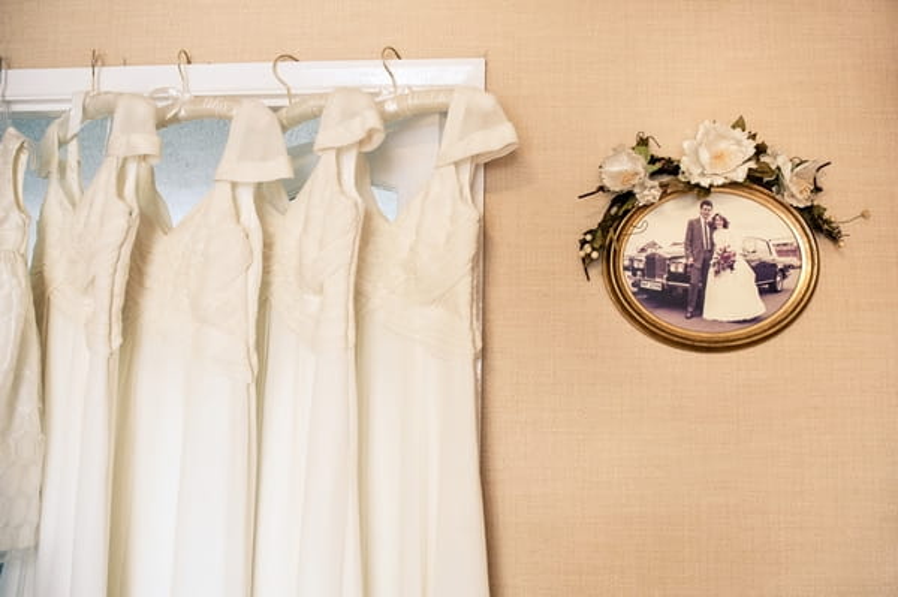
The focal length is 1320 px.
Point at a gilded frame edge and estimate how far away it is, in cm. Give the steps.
Pixel: (714, 338)
Endpoints: (608, 292), (819, 265)
Apparent size = √((819 - 608)² + (292 - 265)²) = 213 px
Physical size ≈ 30.5 cm
Depth = focal length × physical size / apparent size = 1320 × 30.5 / 213 = 189.0 cm
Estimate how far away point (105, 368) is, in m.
1.798
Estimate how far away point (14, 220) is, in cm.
185.6
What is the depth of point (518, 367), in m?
1.912
